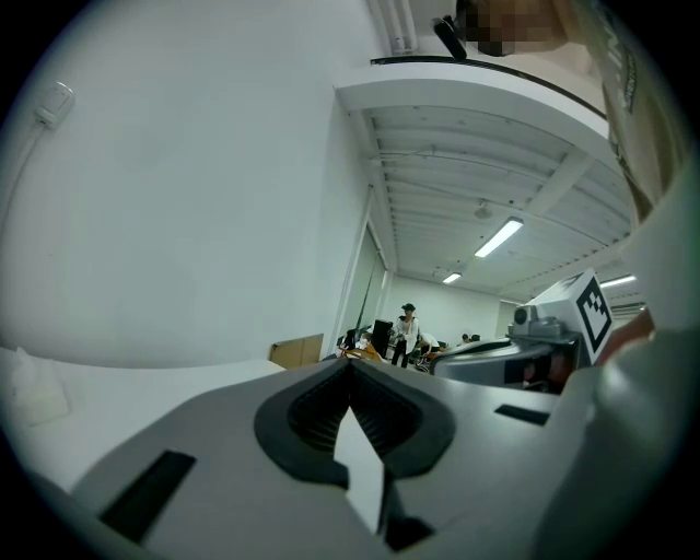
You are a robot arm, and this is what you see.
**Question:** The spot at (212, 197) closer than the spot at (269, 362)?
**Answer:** Yep

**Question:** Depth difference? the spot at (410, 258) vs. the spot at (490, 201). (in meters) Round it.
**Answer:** 2.57 meters

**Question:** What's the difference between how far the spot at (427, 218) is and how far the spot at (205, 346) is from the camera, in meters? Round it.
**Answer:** 1.98 meters

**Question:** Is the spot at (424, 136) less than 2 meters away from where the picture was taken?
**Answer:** Yep

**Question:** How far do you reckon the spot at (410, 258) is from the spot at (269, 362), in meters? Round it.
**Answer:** 4.18 meters

